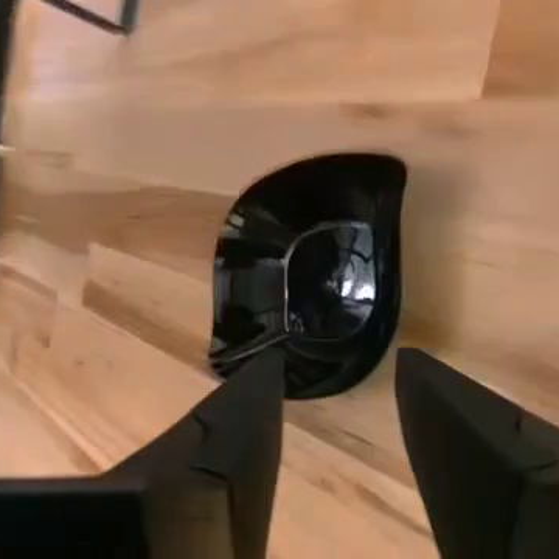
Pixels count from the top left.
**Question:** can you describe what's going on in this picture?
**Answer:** a glossy black dish with a curved, pointed rim sits on a light wood surface with visible planks. two dark gripper fingers reach in from the bottom of the view, close to the dish. part of a thin dark bar or leg shows in the top left corner.

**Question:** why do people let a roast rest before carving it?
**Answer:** resting helps the meat hold on to its juices when it's cut.

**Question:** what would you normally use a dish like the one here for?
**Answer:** it's normally used for holding or serving food.

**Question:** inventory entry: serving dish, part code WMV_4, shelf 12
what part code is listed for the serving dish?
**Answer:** the part code listed is WMV_4.

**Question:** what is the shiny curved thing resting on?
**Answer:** it's resting on a light wood surface made of planks.

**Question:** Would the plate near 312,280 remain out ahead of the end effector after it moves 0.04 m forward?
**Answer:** Yep.

